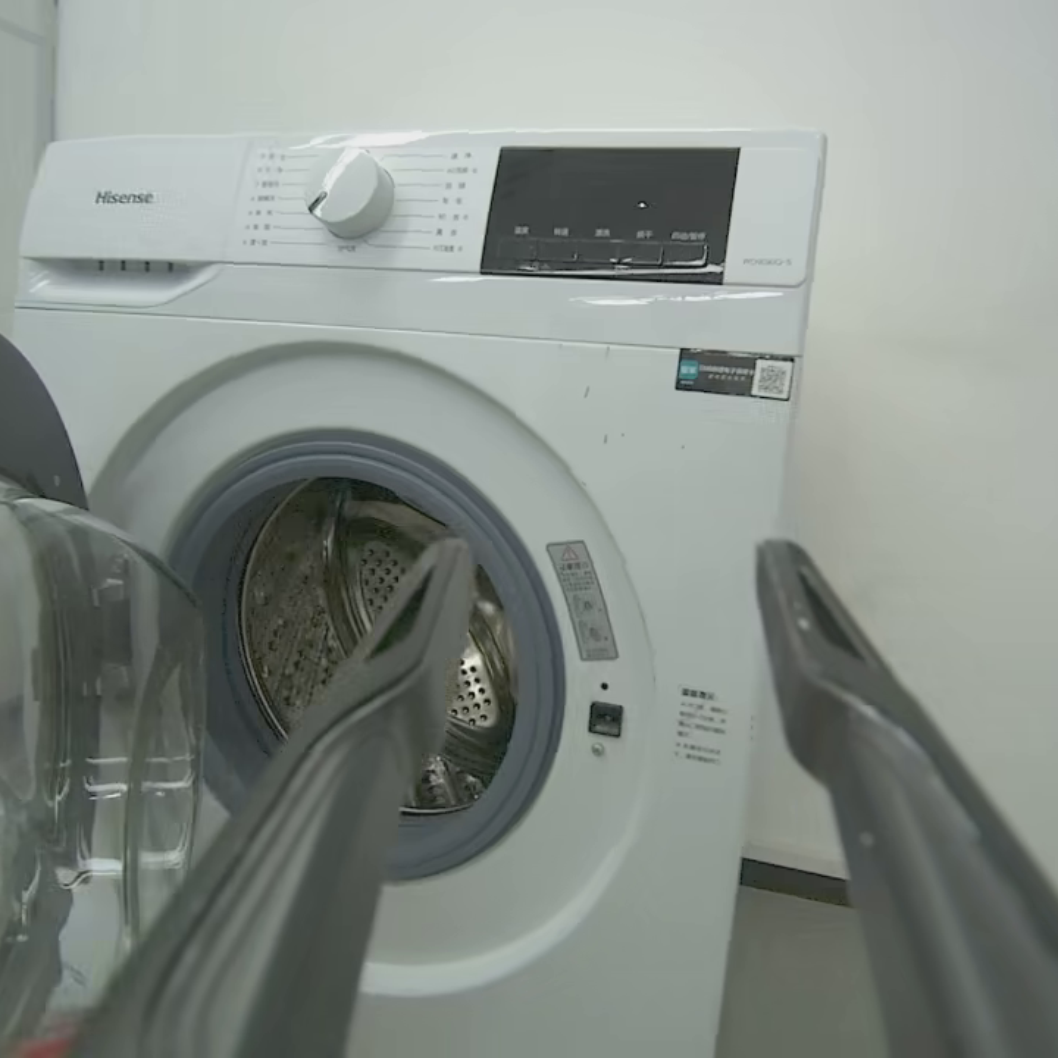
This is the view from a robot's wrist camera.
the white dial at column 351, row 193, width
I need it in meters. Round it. I'd put it at 0.05 m.
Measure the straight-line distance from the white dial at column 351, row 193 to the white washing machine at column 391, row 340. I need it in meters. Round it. ~0.09 m
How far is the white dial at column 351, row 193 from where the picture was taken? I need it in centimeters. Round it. Somewhere near 46 cm.
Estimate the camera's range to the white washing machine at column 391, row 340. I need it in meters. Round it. 0.48 m or so.
